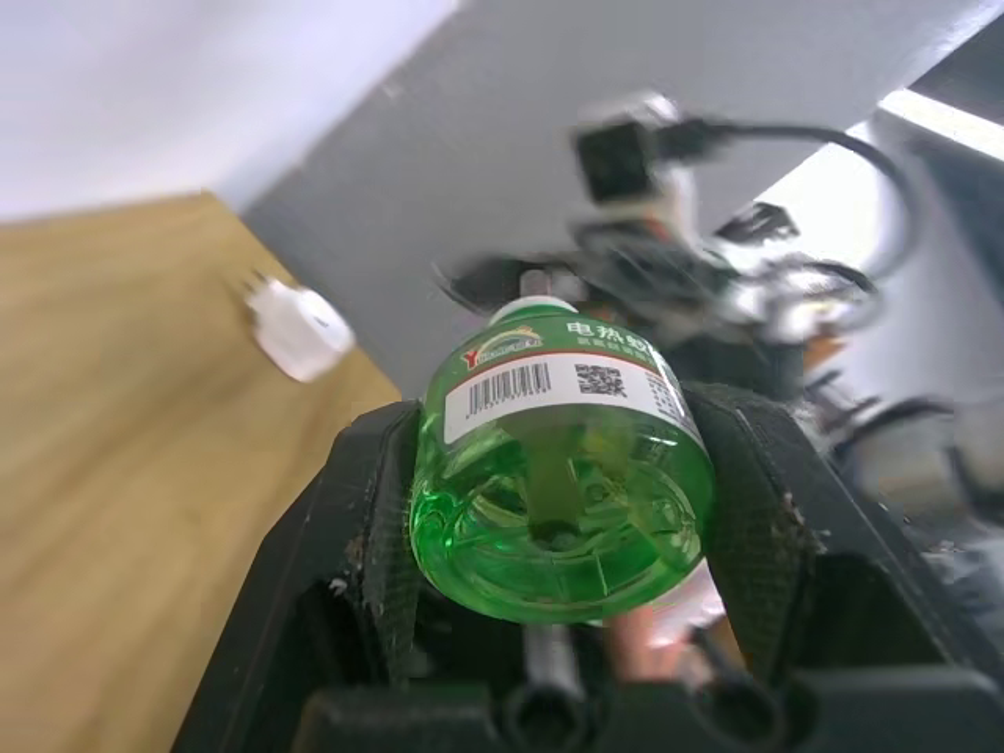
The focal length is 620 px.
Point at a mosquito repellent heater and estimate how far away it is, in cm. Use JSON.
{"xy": [300, 328], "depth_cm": 46.3}
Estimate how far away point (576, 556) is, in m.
0.089
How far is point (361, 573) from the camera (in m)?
0.062
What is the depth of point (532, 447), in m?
0.077
